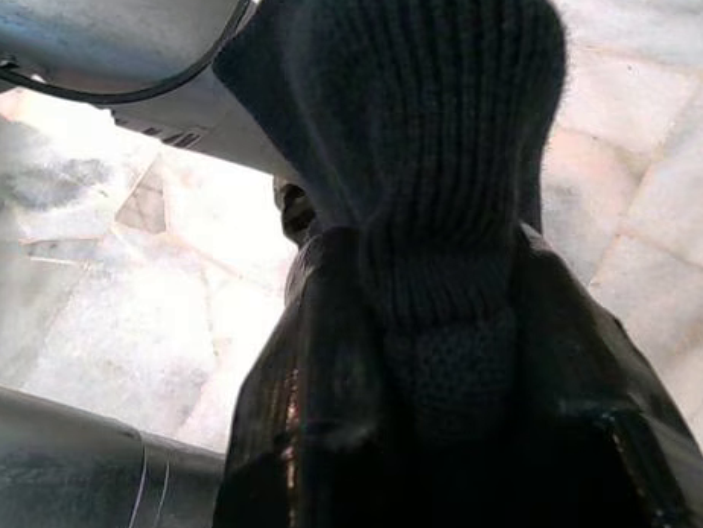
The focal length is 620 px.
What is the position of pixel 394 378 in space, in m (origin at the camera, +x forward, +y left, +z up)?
(0.061, -0.004, -0.011)

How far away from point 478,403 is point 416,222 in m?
0.02

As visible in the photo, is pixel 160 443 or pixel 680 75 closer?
pixel 160 443

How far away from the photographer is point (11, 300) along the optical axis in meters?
1.02

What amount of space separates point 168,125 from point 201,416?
0.64 meters

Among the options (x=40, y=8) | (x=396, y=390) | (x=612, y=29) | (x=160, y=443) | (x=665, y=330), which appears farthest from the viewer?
(x=612, y=29)

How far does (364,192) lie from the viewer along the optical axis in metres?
0.07

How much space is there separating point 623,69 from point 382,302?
97.6cm

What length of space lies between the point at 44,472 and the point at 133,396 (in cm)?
67.8

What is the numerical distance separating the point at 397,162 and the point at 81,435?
11.53 inches

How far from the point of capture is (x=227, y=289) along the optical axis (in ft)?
3.07

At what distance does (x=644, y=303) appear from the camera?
2.578 ft

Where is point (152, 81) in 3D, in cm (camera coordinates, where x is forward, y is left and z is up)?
(30.0, 9.5, 8.8)

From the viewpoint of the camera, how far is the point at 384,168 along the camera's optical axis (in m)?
0.06

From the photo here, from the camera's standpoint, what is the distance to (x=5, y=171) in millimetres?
1098

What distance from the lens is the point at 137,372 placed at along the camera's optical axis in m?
0.94

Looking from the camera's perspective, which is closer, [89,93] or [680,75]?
[89,93]

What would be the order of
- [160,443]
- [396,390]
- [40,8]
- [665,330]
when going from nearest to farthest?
1. [396,390]
2. [40,8]
3. [160,443]
4. [665,330]

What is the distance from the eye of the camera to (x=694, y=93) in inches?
33.95

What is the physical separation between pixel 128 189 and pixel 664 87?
849mm

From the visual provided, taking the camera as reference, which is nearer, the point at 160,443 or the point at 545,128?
the point at 545,128

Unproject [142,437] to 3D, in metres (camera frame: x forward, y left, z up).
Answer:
(0.327, 0.110, -0.092)

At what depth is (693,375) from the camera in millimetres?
741
